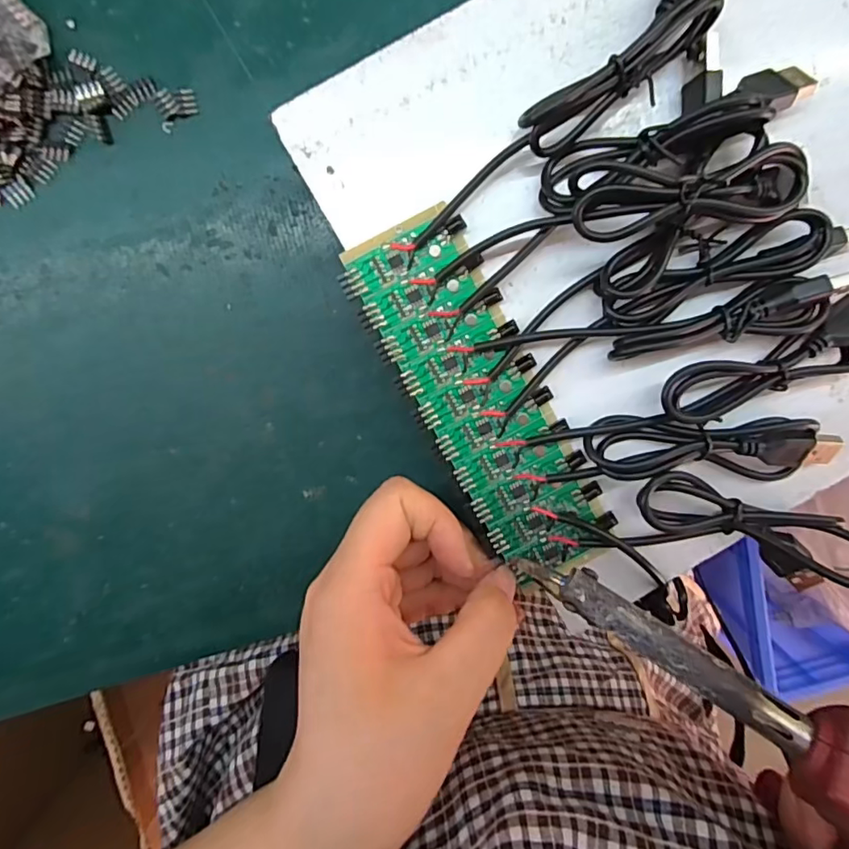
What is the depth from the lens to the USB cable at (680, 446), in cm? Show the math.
Opposite edges: (524, 446), (841, 446)
Actual size across the view ≈ 11.7 cm
Size in the image = 841 - 524 = 317 px
Focal length ≈ 560 px
Distance from the camera = focal length * actual size / size in the image = 560 * 11.7 / 317 = 20.7 cm
